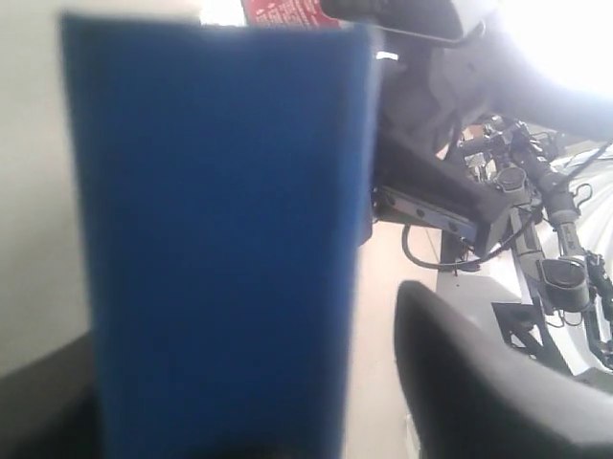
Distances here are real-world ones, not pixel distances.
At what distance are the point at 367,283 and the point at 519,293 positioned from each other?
972 millimetres

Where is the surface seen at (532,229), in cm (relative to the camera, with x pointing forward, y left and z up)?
(95.3, -45.6, -4.4)

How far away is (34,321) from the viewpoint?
0.163 m

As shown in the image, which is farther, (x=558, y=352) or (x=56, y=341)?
(x=558, y=352)

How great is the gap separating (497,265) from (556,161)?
38.9 centimetres

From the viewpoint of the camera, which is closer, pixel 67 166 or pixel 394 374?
pixel 67 166

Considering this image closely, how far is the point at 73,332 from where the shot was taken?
174 millimetres

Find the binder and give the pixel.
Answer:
(221, 230)

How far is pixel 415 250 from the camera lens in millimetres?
668

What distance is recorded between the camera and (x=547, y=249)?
0.914 metres

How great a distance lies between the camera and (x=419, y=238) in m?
0.711

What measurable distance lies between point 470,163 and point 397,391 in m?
1.244

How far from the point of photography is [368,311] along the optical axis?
17.12 inches

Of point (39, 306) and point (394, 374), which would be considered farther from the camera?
point (394, 374)

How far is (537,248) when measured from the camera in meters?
0.922

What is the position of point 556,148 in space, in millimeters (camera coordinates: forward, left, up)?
(1072, -566, 134)

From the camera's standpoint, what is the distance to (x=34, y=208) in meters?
0.175

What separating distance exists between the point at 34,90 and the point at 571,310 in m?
0.927
